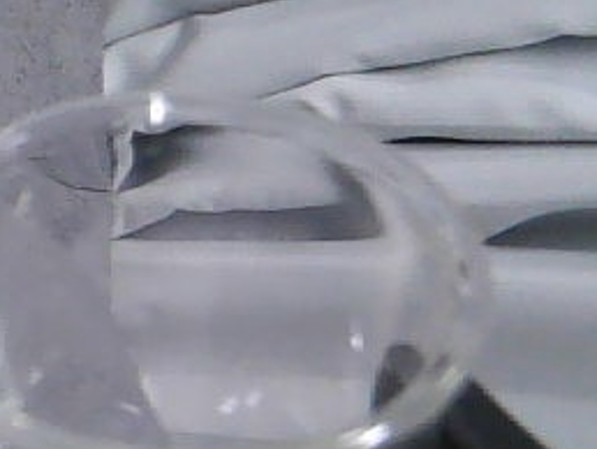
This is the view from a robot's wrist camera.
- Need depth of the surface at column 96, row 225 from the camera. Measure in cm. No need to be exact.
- It's roughly 11 cm from the lens.
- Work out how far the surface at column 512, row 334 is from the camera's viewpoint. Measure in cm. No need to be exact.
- Its depth is about 59 cm.
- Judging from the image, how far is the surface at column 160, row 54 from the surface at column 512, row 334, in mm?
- It comes to 245 mm.
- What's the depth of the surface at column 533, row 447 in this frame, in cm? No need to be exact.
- About 10 cm from the camera.
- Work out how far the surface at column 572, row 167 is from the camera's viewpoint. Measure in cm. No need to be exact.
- The camera is 56 cm from the surface at column 572, row 167.
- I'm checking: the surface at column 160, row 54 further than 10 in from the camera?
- yes
